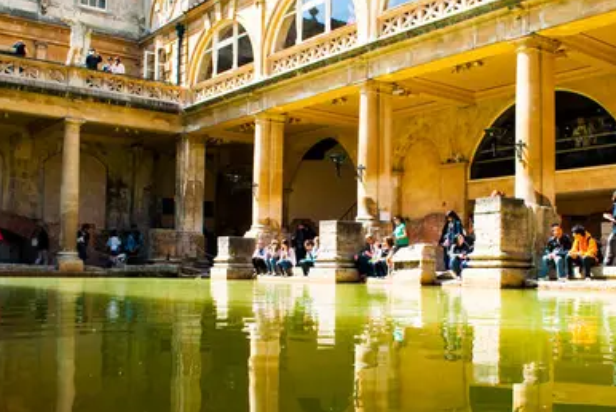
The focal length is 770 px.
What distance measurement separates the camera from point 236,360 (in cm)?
354

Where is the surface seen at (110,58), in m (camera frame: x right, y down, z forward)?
(-7.86, -5.89, 31.77)

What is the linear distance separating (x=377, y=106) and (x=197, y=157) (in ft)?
32.8

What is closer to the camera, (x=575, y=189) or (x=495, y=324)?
(x=495, y=324)

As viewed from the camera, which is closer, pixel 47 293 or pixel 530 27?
pixel 47 293

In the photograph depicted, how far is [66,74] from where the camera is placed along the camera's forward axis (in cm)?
2531

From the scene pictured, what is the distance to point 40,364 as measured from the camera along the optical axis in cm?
332

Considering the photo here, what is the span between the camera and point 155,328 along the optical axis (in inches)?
203

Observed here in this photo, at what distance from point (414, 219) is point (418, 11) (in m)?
8.35

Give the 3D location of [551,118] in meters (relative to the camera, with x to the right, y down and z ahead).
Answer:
(4.77, -1.71, 14.88)

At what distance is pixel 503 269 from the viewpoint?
1296cm

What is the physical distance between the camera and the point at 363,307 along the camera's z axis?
782 centimetres

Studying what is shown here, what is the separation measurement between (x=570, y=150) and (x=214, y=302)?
14.2 metres

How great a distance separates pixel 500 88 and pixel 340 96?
4.47 m

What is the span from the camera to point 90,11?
3150 centimetres

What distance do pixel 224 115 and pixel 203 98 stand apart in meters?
1.92

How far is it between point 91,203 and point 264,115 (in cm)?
1021

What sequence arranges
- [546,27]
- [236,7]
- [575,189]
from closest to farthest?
[546,27] < [575,189] < [236,7]

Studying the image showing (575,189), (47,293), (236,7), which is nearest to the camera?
(47,293)

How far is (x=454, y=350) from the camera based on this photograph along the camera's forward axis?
393 cm

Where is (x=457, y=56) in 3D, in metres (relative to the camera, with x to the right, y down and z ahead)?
(3.24, -3.23, 16.67)

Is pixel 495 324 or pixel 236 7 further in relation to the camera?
pixel 236 7

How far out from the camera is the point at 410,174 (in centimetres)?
2487
